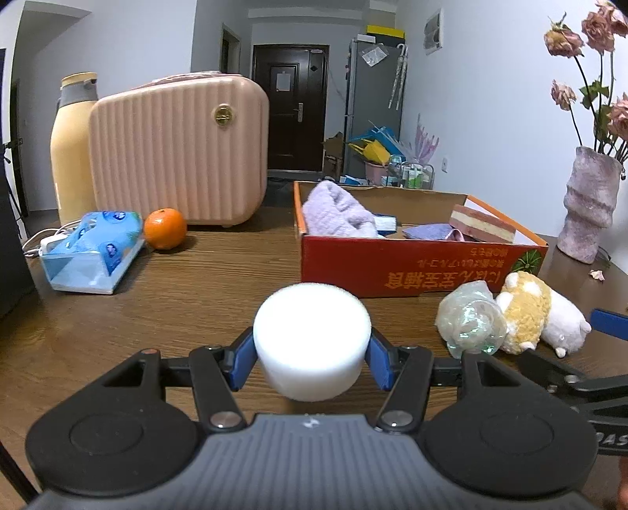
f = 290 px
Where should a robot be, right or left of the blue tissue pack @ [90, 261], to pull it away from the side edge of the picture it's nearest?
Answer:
right
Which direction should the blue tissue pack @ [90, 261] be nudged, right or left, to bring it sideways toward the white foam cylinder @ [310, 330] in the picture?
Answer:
right
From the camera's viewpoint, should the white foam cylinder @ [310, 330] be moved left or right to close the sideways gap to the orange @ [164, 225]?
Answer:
left
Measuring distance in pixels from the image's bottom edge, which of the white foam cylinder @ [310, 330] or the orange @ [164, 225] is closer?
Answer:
the white foam cylinder
